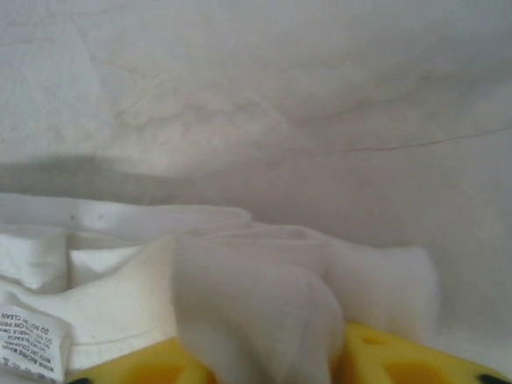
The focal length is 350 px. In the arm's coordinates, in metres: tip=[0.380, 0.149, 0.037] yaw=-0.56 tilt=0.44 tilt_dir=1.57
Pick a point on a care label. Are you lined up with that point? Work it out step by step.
Care label: at (33, 337)
Where the gripper would land: (281, 341)
Gap right in the image ≈ -0.085 m
Gap up in the image ≈ -0.007 m
Image right, in the arm's axes = (cos(yaw), sin(yaw)) = (cos(-0.56), sin(-0.56)) = (0.847, -0.531)
Image up, in the arm's axes = (-sin(yaw), cos(yaw)) = (0.531, 0.847)
Move = gap right × image right + gap up × image up = -0.085 × (0.847, -0.531) + (-0.007) × (0.531, 0.847) = (-0.076, 0.039) m
Target = tip + move = (0.380, 0.149) + (-0.076, 0.039) = (0.304, 0.188) m
Distance to move = √((-0.076)² + 0.039²) = 0.085 m
Lined up (within 0.02 m)? 0.085 ≥ 0.02, so no
